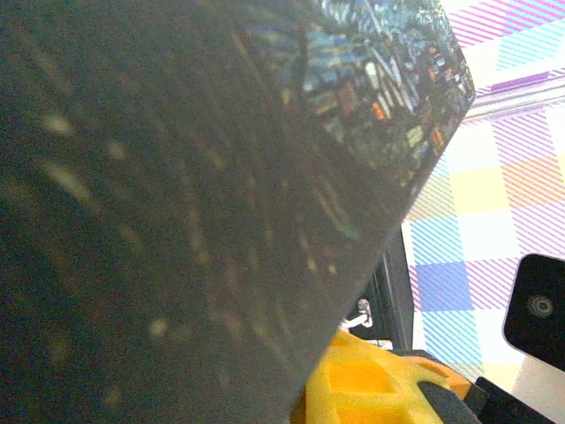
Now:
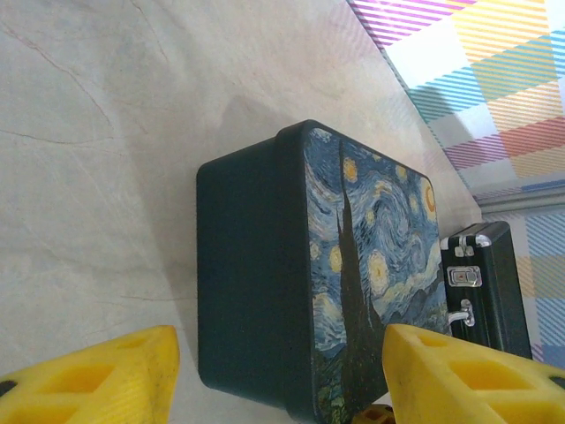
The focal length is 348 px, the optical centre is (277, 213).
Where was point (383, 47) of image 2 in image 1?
out of view
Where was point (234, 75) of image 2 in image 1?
out of view
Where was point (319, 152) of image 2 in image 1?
out of view
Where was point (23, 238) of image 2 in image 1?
out of view
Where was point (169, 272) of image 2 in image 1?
out of view
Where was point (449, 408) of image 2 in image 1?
on the gripper
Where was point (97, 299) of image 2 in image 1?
out of view
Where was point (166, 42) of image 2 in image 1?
out of view
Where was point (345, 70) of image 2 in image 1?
out of view
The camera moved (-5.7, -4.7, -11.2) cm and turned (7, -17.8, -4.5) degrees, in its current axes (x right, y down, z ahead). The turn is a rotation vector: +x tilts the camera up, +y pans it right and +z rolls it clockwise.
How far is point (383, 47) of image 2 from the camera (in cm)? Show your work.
In image 1: out of view, so can't triangulate
Depth by eye ≈ 45.8 cm
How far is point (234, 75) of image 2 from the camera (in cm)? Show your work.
In image 1: out of view, so can't triangulate
Depth by eye ≈ 22.9 cm
